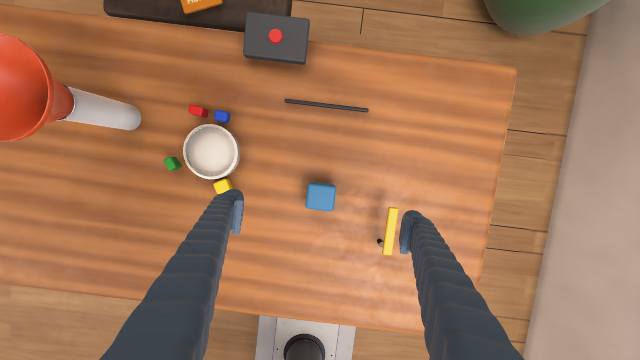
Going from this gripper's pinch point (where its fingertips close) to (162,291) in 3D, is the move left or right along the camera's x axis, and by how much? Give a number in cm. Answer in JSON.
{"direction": "left", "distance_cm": 6.0}

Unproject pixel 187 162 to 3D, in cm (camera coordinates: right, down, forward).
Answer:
(-26.6, -3.5, 48.2)

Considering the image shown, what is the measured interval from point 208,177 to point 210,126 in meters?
0.102

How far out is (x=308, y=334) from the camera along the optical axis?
3.684ft

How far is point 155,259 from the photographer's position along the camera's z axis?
0.516m

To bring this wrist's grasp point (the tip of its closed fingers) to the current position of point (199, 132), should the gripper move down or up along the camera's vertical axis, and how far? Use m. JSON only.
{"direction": "up", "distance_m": 0.145}

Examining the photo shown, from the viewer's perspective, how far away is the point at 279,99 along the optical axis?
1.599 feet

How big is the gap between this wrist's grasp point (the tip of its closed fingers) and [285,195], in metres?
0.217

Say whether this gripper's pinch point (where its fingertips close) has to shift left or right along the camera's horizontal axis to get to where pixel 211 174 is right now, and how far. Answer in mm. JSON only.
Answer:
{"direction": "left", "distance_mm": 227}

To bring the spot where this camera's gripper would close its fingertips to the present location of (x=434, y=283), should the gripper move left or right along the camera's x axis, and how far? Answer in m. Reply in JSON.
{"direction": "right", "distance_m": 0.058}

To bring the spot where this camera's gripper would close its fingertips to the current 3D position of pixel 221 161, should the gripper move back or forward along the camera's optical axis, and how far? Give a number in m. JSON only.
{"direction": "forward", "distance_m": 0.197}

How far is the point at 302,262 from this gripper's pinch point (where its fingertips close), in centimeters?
25.4

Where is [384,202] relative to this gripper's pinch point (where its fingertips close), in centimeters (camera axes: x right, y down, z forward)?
(13.2, 0.0, 20.3)

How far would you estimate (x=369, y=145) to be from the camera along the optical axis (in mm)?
493

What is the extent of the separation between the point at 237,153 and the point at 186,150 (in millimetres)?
108

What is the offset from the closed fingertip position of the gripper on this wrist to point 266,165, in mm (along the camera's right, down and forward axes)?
(-113, -78, 199)

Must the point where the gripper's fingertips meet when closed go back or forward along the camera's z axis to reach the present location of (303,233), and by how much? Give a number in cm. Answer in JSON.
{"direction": "forward", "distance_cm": 21.0}

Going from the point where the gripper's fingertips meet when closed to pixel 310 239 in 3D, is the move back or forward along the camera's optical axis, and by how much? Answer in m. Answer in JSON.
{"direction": "forward", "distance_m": 0.211}

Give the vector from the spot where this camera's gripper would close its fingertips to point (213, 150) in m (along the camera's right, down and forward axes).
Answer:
(-0.222, -0.108, 0.196)

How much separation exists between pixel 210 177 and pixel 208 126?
3.99 inches
